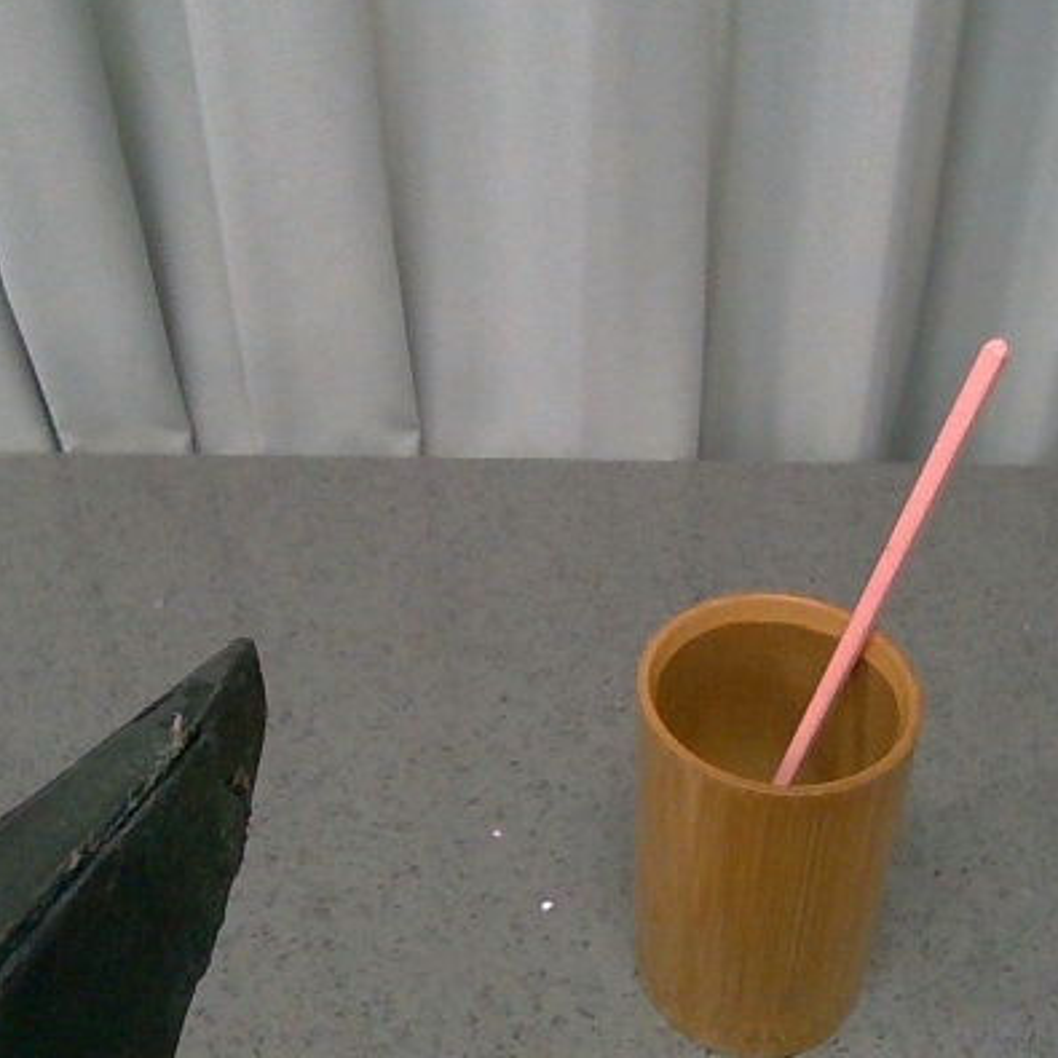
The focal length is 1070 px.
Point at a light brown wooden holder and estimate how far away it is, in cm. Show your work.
Pixel: (778, 855)
Endpoints: (639, 823), (899, 826)
Span in pixels = sqrt((899 - 639)**2 + (826 - 823)**2) = 260 px
Actual span ~ 7.5 cm
Distance from the camera = focal length * actual span / span in pixels = 1070 * 7.5 / 260 = 30.9 cm
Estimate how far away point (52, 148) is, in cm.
55.5
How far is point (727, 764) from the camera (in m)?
0.37
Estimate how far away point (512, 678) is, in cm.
49.6
